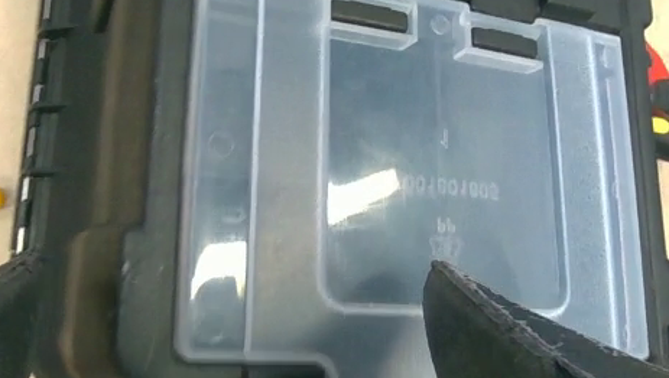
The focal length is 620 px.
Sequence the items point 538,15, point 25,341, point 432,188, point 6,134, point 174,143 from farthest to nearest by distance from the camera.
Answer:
point 6,134 → point 538,15 → point 432,188 → point 174,143 → point 25,341

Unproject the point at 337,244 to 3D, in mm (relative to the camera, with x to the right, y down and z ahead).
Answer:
(0, 14, 161)

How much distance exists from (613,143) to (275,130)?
0.357 feet

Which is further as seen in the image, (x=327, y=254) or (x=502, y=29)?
(x=502, y=29)

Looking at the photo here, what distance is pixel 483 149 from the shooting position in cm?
18.3

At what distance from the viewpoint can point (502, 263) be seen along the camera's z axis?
0.180 metres

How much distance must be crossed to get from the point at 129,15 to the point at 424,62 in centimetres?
8.3

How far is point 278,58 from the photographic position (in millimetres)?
162

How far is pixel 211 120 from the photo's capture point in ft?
0.497

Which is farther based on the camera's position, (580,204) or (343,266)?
(580,204)

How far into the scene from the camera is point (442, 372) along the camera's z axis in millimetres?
136

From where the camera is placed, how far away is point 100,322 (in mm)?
141

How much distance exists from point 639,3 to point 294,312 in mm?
160

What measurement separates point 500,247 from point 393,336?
41 mm

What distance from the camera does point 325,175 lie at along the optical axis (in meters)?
0.163

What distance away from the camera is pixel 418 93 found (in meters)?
0.178

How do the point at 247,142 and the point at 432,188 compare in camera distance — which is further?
the point at 432,188

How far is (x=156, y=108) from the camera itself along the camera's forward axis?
0.482 feet

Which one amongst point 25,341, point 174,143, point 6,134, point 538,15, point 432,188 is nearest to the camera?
point 25,341

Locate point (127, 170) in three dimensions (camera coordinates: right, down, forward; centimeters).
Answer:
(-5.2, -0.5, 15.1)

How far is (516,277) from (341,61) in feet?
0.253

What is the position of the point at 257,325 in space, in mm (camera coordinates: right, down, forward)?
(-19, 32, 149)

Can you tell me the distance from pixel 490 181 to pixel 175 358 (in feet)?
0.324
